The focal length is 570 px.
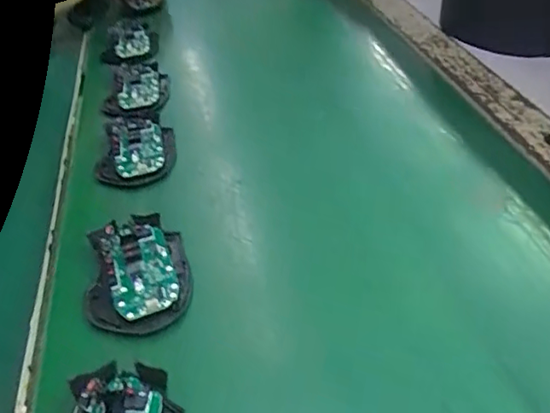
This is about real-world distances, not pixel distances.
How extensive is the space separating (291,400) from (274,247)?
0.437 metres

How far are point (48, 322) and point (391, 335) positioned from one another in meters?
1.008

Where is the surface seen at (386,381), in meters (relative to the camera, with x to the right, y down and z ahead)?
(0.279, 0.438, 1.419)

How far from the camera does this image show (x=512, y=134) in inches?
21.58

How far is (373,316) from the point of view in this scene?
1374 millimetres

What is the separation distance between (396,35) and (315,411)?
1.103m

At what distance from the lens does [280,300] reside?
160.4 centimetres

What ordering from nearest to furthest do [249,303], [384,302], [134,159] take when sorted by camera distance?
[134,159] → [384,302] → [249,303]

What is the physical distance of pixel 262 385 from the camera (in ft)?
5.424

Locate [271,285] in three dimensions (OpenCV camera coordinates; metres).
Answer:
(-0.010, 0.224, 1.610)

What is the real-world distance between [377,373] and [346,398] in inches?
6.04

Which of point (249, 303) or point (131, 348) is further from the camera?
point (249, 303)

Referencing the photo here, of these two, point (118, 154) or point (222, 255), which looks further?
point (222, 255)

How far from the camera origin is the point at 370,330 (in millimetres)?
1398

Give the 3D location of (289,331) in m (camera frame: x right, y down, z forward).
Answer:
(0.041, 0.353, 1.606)

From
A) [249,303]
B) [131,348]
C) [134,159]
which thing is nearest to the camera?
[131,348]

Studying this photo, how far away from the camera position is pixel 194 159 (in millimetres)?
1632

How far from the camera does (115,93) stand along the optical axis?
0.726 metres

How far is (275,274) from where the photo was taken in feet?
5.233

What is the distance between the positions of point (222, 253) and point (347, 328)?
1.419 ft

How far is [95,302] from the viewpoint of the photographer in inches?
16.33

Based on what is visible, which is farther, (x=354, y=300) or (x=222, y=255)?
(x=222, y=255)

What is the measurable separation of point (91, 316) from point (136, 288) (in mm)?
36
